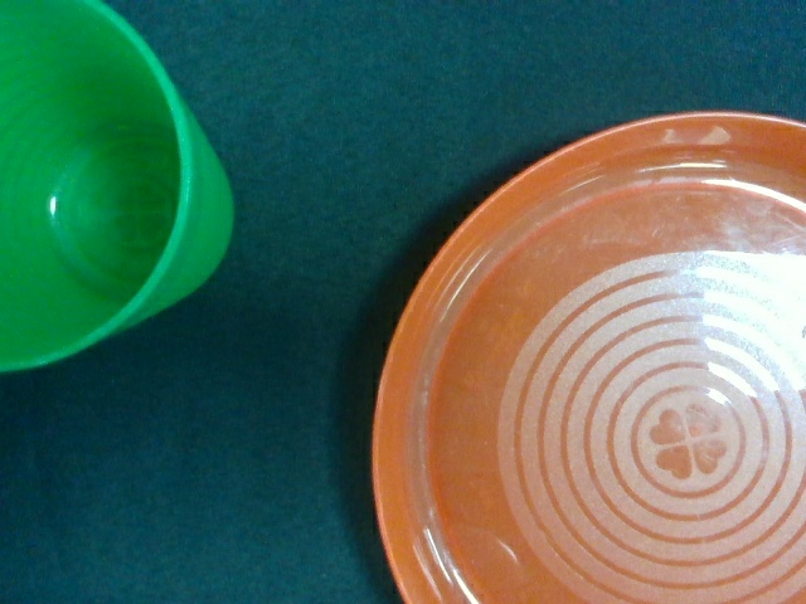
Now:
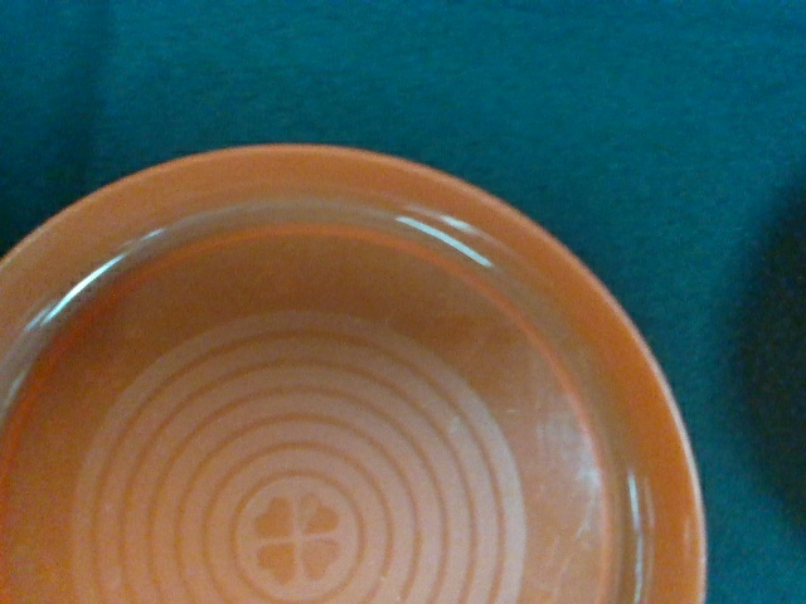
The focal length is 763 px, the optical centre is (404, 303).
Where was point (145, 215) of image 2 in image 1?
[534, 190]
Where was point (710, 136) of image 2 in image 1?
out of view
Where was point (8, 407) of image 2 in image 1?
[435, 367]
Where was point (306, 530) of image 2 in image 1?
[695, 432]
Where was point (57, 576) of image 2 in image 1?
[496, 501]
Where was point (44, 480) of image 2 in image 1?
[472, 423]
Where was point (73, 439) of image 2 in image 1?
[490, 386]
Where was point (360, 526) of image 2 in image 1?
[739, 422]
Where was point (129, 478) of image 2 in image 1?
[540, 411]
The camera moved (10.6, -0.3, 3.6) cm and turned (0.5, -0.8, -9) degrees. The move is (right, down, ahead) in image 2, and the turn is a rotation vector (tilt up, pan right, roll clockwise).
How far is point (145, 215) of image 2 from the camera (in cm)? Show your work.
Same point in image 1: (534, 190)
Lens distortion: small
Without the rotation = (534, 190) rotated by (-0.5, 0.8, 9) degrees = (560, 219)
Disparity in x = 560 - 145 = 415 px
Pixels from centre = 560 - 404 = 156 px
Depth = (focal length * move right - pixels from centre * move ahead) / disparity = (763 * 10.6 - 156 * 3.6) / 415 = (8087.8 - 561.6) / 415 = 7526.2 / 415 = 18.1 cm
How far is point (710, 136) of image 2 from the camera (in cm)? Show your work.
Same point in image 1: out of view, so can't triangulate
Depth by eye ~ 19.1 cm
